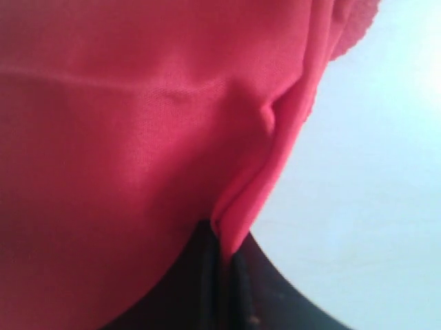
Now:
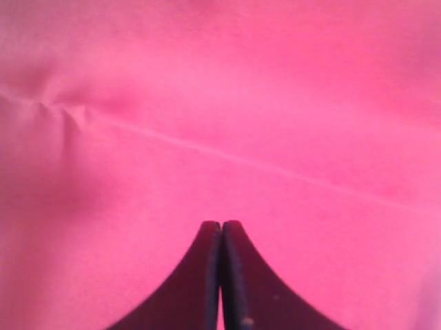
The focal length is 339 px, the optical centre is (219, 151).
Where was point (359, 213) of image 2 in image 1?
out of view
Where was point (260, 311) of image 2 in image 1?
on the gripper
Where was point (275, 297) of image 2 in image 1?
on the gripper
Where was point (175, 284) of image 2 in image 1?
on the gripper
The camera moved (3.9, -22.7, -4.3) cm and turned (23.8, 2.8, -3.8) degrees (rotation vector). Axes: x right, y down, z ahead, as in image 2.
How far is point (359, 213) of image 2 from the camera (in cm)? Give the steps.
In image 1: out of view, so can't triangulate
Depth by eye ≈ 17.8 cm
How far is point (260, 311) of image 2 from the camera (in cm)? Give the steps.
In image 1: it moves with the camera, so can't triangulate
Depth by eye ≈ 6.7 cm
